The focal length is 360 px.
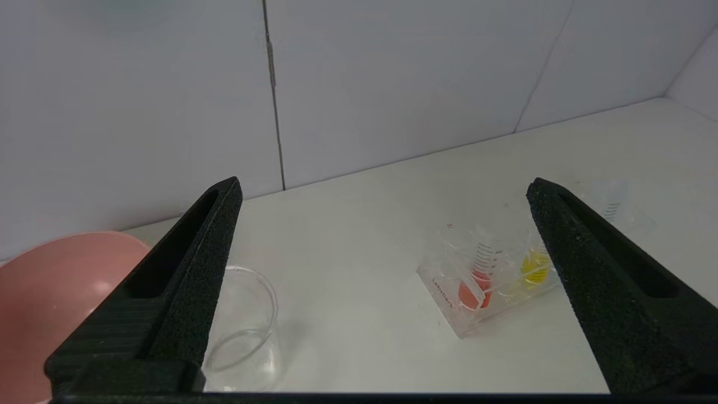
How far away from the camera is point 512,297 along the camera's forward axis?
0.383m

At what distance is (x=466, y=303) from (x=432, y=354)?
0.060 meters

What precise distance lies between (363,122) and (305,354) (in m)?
0.284

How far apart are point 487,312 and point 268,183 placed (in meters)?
0.303

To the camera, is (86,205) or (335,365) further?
(86,205)

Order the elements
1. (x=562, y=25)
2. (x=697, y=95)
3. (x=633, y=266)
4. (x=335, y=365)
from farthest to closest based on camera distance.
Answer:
(x=697, y=95) → (x=562, y=25) → (x=335, y=365) → (x=633, y=266)

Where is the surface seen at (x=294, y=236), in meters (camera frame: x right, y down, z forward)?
(-0.074, 0.045, 0.441)

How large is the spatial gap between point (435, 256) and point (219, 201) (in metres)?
0.306

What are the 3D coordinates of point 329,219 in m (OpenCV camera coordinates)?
(-0.033, 0.025, 0.462)

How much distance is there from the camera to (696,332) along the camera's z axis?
0.065m

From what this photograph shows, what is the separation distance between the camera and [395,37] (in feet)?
1.324

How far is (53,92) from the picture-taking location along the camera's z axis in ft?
0.987

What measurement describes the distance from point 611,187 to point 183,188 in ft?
1.497

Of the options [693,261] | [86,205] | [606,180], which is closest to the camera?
[86,205]

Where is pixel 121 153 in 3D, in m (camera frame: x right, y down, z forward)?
(-0.236, -0.046, 0.362)

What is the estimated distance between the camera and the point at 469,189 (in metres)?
0.512

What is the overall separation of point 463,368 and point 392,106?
31.5 centimetres

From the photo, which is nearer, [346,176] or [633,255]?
[633,255]

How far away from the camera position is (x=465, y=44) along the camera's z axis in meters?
0.449

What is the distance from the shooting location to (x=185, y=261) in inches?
3.26

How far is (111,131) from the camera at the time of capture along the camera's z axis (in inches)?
13.51

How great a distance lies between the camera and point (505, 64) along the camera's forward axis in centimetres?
50.0
